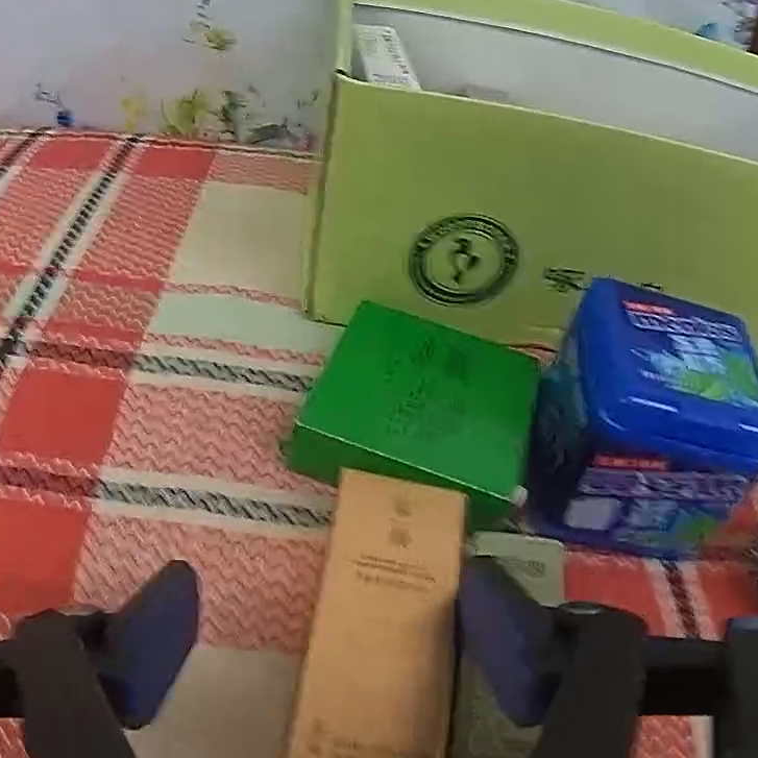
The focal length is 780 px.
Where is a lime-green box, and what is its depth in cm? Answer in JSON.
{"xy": [564, 145], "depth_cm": 21.0}
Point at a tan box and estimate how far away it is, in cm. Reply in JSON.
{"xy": [373, 701], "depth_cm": 14.2}
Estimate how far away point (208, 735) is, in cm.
15.5
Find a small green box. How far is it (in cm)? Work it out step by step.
Position in the image: (414, 399)
Opposite edges: (316, 381), (526, 447)
Span in pixels = √((526 - 316)² + (447 - 381)²) = 220 px
Actual span ≈ 6.0 cm
Distance from the camera = focal length × actual span / span in pixels = 780 × 6.0 / 220 = 21.3 cm
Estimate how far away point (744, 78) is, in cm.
33.5
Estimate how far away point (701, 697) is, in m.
0.085
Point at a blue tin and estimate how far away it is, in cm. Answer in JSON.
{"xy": [657, 428], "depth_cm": 17.5}
